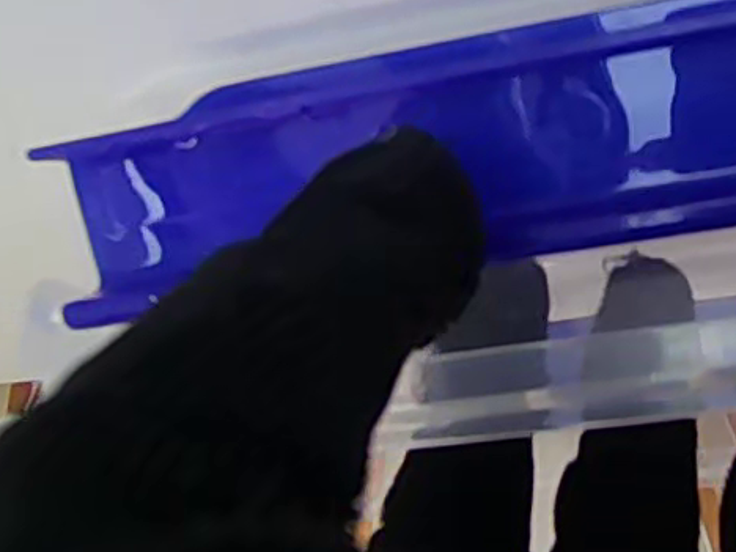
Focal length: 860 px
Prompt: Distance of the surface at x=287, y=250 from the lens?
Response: 8.3 centimetres

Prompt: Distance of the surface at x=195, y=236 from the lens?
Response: 14.6 centimetres

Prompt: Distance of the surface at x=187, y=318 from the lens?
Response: 7.7 centimetres

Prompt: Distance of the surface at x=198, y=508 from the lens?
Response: 6.6 centimetres

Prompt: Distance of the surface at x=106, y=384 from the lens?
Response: 7.3 centimetres

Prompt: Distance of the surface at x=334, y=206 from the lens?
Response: 8.8 centimetres

